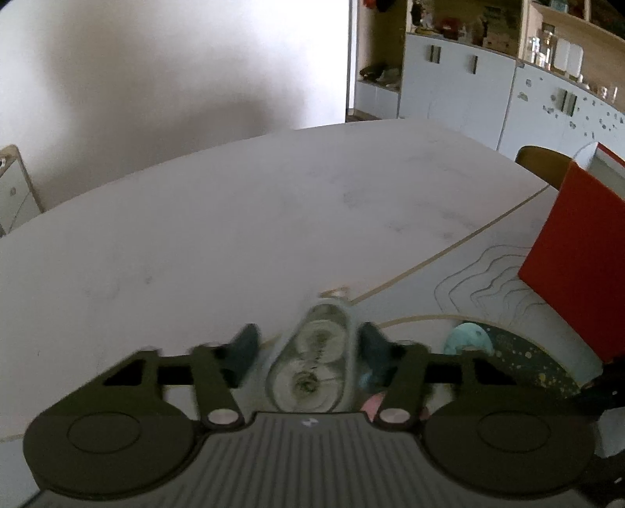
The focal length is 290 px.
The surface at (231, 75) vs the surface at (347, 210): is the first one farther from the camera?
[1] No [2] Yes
2
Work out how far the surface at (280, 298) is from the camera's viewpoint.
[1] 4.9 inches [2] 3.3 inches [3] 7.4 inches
3
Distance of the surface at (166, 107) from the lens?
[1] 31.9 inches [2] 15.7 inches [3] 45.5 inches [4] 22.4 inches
1
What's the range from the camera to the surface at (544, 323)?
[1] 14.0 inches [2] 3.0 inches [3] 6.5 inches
3
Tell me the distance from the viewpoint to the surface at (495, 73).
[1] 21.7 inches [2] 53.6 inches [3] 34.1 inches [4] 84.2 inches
2
